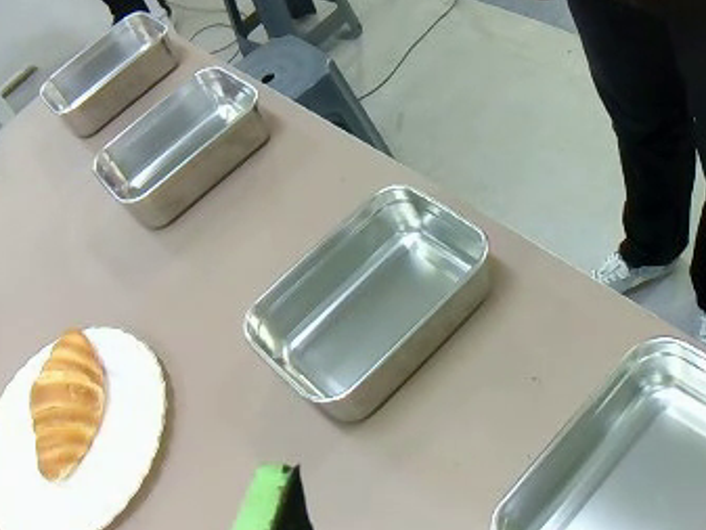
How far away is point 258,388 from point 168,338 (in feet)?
0.402

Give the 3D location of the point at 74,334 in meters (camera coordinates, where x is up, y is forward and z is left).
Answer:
(-0.065, 0.690, 0.269)

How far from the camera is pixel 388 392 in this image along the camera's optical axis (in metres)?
0.563

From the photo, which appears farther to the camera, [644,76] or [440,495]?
[644,76]

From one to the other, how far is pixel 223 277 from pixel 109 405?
0.530 ft

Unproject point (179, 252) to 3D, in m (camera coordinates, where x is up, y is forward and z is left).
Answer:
(0.013, 0.758, 0.179)

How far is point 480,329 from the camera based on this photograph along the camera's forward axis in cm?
58.1

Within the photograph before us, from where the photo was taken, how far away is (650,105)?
1.129 meters

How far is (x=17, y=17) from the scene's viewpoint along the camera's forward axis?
146.88 inches

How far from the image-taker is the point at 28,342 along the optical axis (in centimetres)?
76.1

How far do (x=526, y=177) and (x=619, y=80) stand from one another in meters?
0.785

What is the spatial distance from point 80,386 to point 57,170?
1.297 ft

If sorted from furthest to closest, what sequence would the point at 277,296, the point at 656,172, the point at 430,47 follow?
the point at 430,47 > the point at 656,172 > the point at 277,296

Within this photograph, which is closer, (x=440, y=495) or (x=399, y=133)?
(x=440, y=495)

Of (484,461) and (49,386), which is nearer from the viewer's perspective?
(484,461)

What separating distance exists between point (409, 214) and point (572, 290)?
0.151 metres

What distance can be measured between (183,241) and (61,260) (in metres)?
0.170

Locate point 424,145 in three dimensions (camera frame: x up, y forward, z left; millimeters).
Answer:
(336, 2091, -196)

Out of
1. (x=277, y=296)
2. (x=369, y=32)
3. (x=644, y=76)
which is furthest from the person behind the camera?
(x=369, y=32)

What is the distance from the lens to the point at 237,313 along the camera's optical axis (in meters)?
0.681

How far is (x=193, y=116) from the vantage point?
85.3 cm

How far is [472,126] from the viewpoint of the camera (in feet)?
6.781

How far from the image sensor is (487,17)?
237.1 cm
